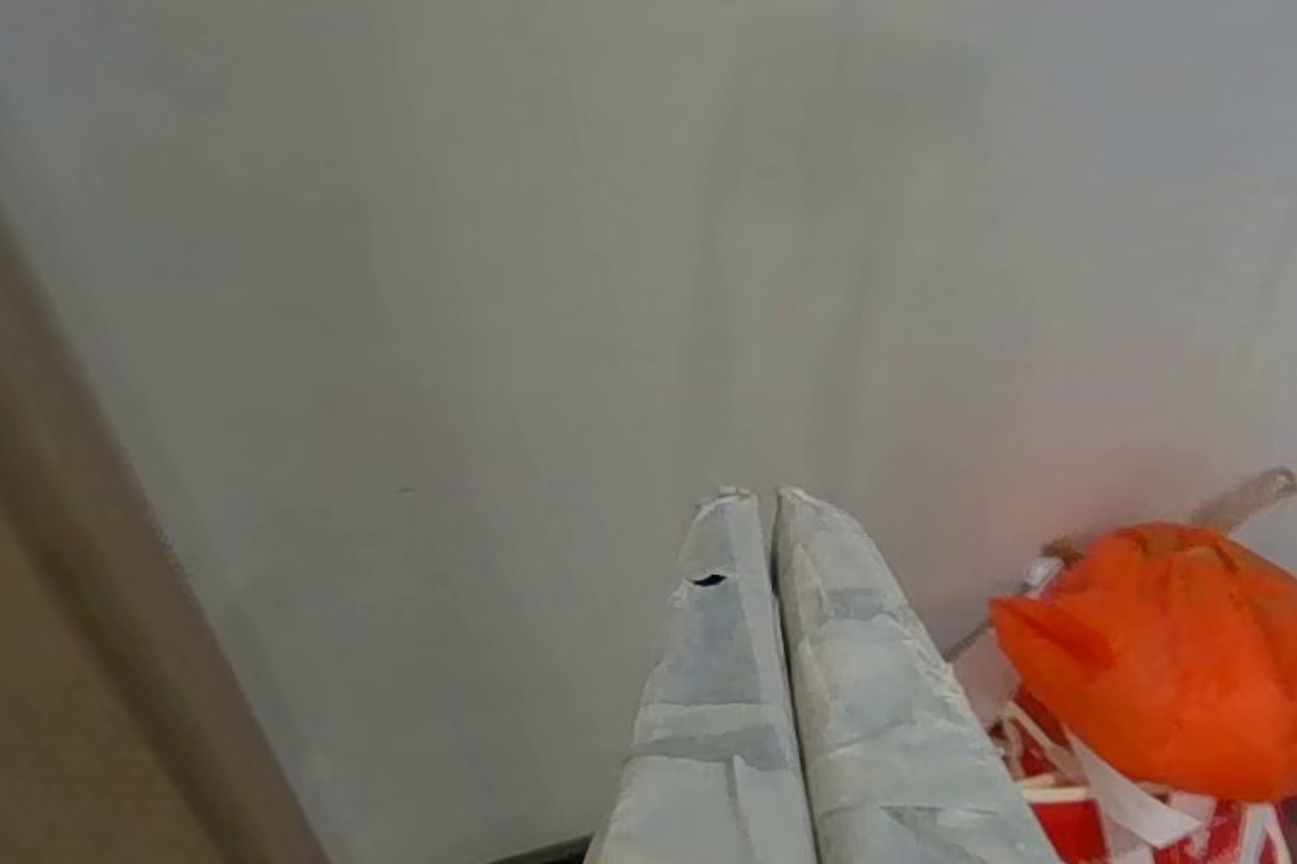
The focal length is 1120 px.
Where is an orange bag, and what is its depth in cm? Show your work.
Location: (1181, 654)
Endpoints: (1110, 534), (1263, 799)
Size in pixels = √((1263 − 1110)² + (799 − 534)²) = 306 px
Physical size ≈ 19.7 cm
Distance from the camera = focal length × physical size ÷ size in pixels = 1120 × 19.7 ÷ 306 = 72.1 cm
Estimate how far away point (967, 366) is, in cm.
66.1
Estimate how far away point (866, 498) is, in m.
0.71
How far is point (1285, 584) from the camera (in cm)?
76.3
